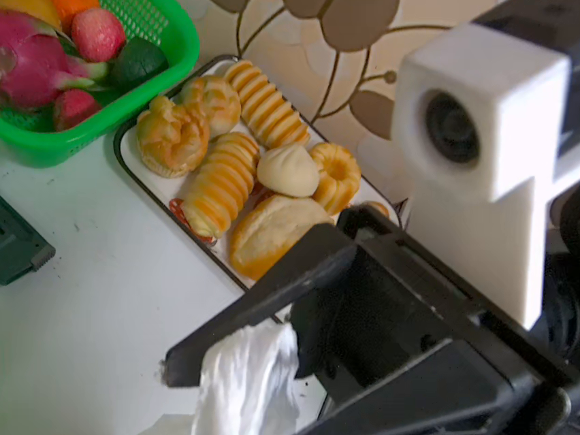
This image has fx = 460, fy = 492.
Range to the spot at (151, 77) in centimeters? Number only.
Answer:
52.0
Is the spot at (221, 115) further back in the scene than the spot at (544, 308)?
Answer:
Yep
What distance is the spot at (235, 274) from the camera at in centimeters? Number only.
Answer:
52.5
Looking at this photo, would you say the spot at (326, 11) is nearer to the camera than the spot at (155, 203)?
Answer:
Nope
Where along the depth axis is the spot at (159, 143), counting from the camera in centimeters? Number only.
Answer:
51.2
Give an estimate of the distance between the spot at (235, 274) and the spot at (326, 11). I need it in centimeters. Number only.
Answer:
32.8
